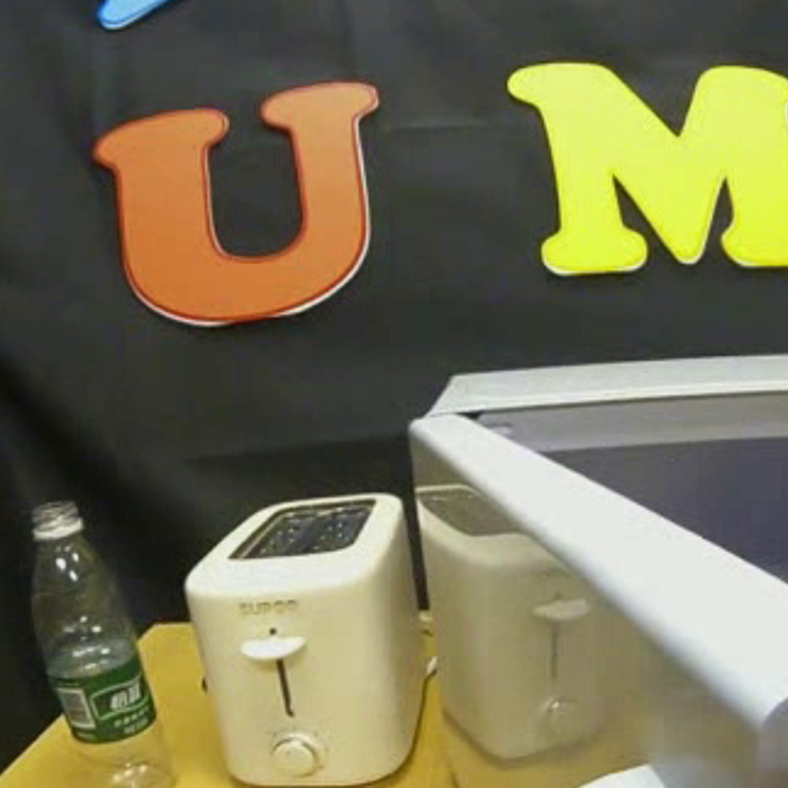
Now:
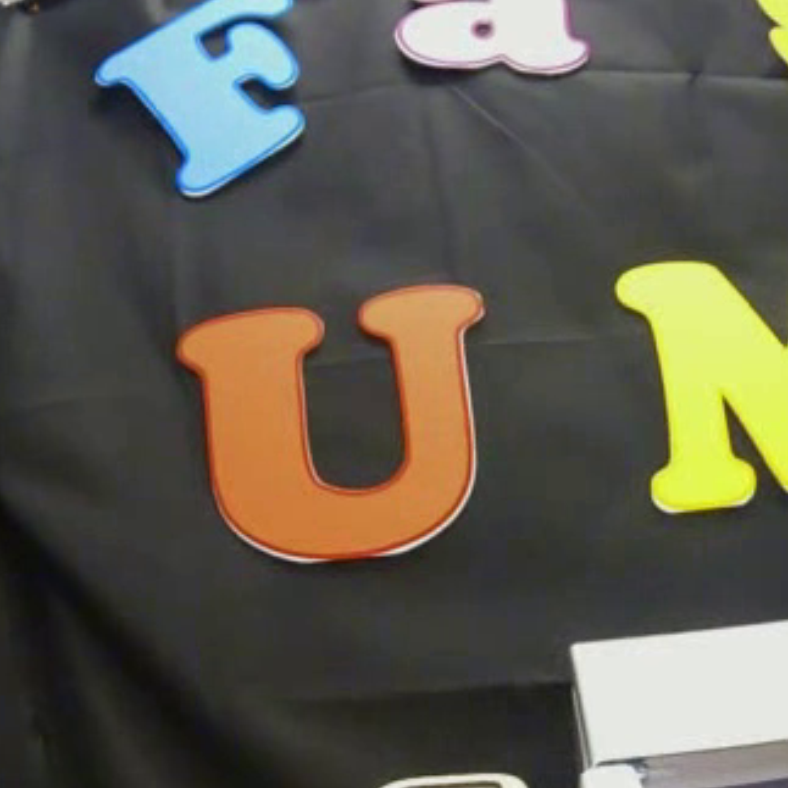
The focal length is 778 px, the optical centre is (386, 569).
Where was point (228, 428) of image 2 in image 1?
[138, 213]
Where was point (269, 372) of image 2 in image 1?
[176, 162]
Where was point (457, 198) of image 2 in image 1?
[358, 16]
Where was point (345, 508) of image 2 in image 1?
[245, 274]
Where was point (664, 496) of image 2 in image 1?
[555, 259]
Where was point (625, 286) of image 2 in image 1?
[517, 82]
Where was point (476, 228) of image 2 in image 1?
[375, 39]
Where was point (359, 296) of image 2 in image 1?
[262, 95]
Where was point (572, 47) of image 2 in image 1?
out of view
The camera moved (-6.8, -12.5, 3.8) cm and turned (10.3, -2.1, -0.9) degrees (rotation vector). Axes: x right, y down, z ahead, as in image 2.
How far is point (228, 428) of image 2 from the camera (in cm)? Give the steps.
In image 1: (138, 213)
Lens distortion: too large to triangulate
Depth by eye: about 73.0 cm
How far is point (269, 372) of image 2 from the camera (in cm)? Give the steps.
In image 1: (176, 162)
Lens distortion: too large to triangulate
Depth by eye: about 72.6 cm
